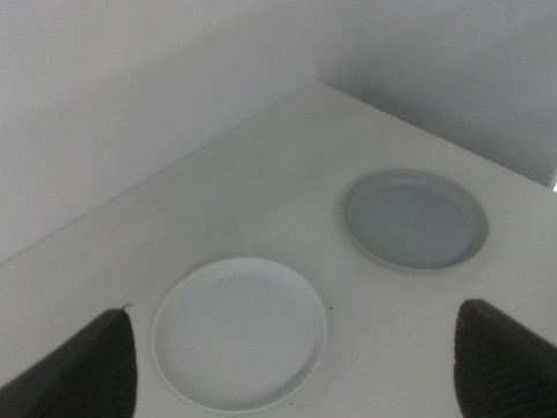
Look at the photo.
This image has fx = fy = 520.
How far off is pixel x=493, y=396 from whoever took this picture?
Somewhere near 10.1 cm.

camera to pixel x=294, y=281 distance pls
Around 63.8 cm.

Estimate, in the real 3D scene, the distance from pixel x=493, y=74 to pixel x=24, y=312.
Just about 77.3 cm.

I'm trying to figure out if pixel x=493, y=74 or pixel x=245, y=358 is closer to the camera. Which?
It looks like pixel x=245, y=358 is nearer.

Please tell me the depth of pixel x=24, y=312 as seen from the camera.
The depth is 62.6 cm.

